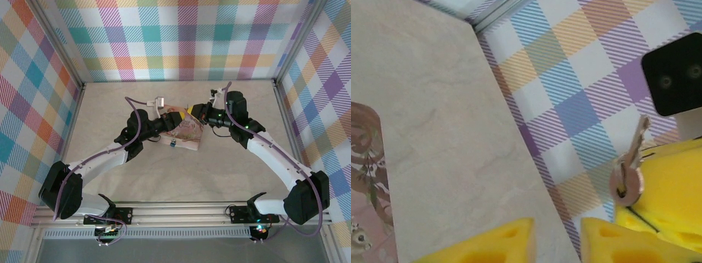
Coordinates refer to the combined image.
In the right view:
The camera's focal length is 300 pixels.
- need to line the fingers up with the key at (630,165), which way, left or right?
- Going by the photo, right.
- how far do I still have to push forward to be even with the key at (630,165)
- About 16 millimeters, forward only.
